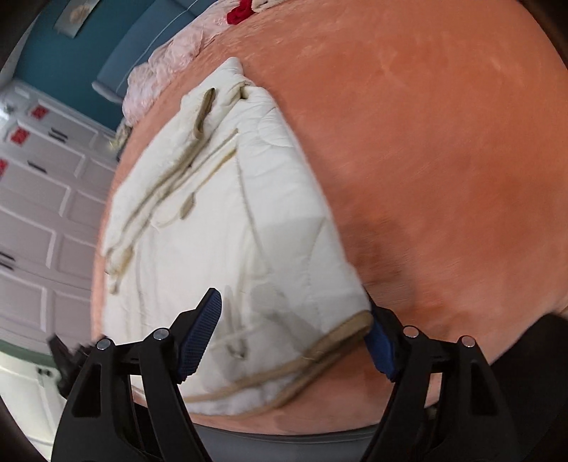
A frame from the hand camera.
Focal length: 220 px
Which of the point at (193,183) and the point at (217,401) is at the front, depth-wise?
the point at (217,401)
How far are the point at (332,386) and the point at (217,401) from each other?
9.1 cm
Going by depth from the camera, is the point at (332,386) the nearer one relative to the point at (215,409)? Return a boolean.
true
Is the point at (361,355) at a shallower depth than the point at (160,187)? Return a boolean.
true
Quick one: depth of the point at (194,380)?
13.7 cm
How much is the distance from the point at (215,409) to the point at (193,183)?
22.3 cm
